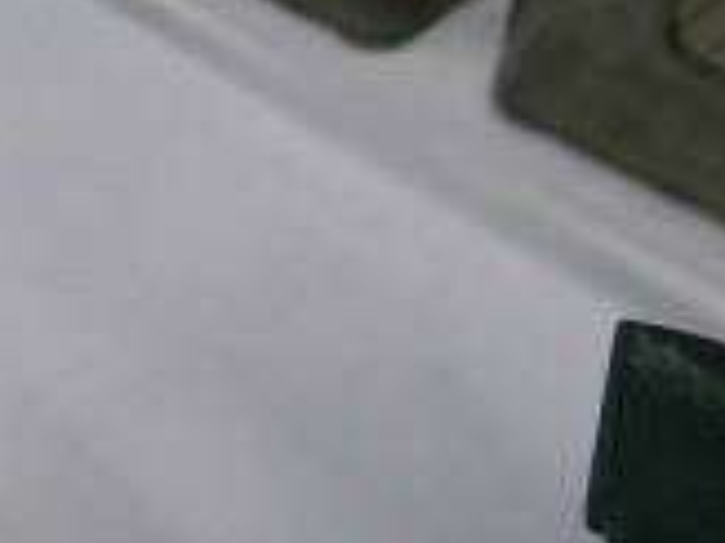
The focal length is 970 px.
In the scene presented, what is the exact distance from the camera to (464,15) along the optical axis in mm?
257

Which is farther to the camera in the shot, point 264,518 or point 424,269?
point 424,269

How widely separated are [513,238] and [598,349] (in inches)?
1.16

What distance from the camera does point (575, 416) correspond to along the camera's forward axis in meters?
0.18

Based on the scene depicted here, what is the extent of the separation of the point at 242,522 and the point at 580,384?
6.6 centimetres

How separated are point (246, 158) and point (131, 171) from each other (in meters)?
0.03

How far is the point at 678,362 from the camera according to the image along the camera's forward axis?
0.09 meters

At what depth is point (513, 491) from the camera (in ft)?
0.55

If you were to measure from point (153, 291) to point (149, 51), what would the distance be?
3.21 inches

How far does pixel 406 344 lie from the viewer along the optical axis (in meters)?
0.18

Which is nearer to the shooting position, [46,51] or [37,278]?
[37,278]

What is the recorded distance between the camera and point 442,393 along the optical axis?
17.8cm

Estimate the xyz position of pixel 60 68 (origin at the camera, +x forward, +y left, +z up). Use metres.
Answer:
(0.235, 0.076, 0.051)

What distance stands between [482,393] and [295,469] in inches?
1.44

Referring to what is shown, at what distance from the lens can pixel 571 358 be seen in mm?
186

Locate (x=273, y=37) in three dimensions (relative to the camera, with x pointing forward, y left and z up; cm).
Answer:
(24.8, 2.3, 5.9)

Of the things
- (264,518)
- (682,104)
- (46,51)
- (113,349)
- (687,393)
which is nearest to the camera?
(687,393)

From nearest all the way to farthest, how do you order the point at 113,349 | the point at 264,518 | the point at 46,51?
the point at 264,518
the point at 113,349
the point at 46,51

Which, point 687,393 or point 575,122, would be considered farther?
point 575,122

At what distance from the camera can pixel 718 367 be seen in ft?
0.30

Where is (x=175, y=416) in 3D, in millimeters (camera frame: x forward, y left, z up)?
(170, 33, -26)

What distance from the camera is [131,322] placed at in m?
0.18
